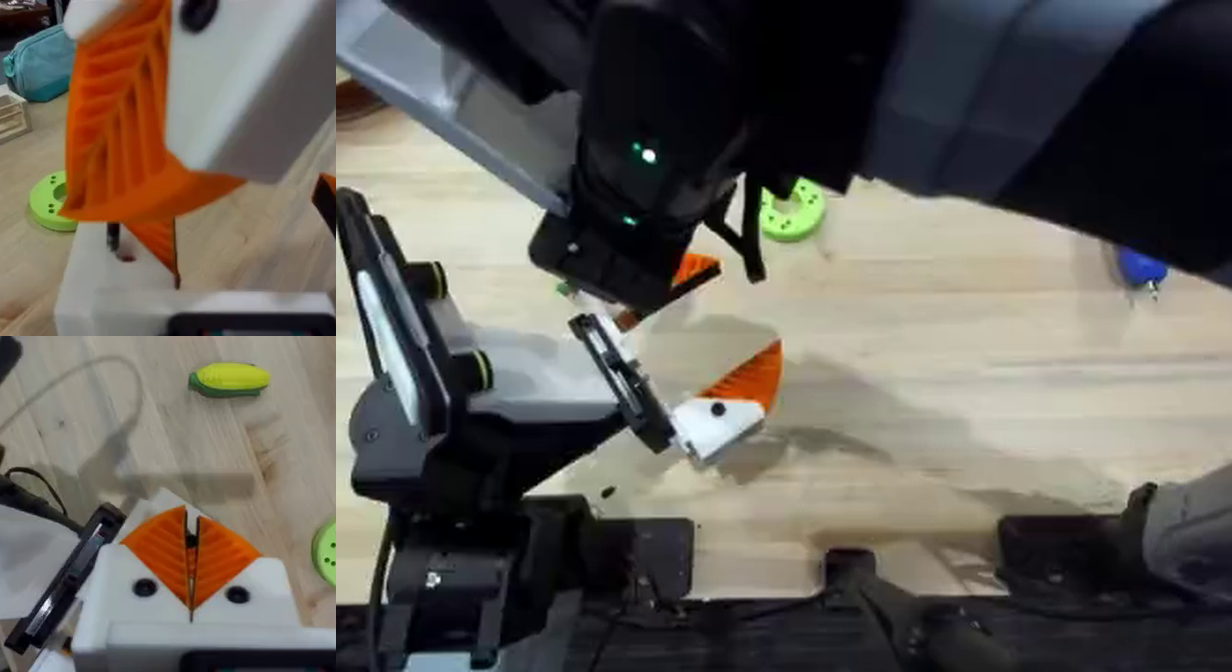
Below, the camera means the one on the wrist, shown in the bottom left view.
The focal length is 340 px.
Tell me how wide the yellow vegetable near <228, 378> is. ~3.6 centimeters
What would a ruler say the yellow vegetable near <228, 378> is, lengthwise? ~9.1 centimeters
